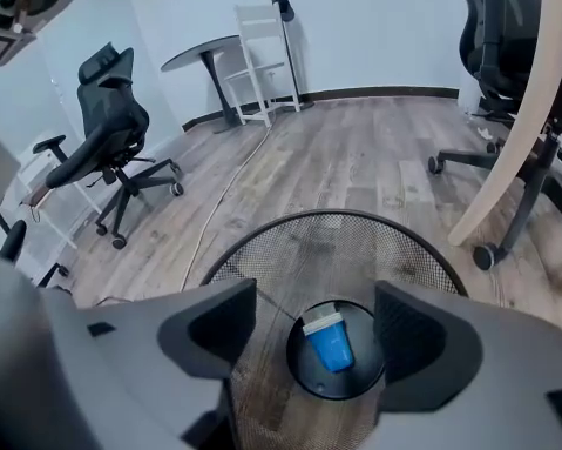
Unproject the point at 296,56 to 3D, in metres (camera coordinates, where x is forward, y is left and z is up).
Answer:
(1.129, -0.078, 1.456)

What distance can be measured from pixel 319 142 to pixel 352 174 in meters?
0.336

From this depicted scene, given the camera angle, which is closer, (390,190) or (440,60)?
(390,190)

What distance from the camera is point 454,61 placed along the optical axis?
1.977 ft

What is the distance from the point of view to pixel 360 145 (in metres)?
0.715

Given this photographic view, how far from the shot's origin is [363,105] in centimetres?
107.5

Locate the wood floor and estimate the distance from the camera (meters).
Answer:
(371,152), 0.656 meters

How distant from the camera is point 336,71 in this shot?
3.660 ft

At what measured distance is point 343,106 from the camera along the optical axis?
1140mm

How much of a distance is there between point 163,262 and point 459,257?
35.08 inches

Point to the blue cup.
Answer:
(331,347)

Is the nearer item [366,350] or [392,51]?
[366,350]

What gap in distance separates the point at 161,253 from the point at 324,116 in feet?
4.016

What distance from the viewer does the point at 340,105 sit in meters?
1.178

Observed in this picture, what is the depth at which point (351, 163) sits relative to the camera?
642 mm

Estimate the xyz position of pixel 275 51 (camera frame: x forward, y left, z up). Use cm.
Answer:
(114.8, 12.1, 154.6)

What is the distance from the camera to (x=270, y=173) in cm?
75.7

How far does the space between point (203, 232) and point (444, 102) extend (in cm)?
182.3

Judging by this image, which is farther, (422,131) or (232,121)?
(232,121)
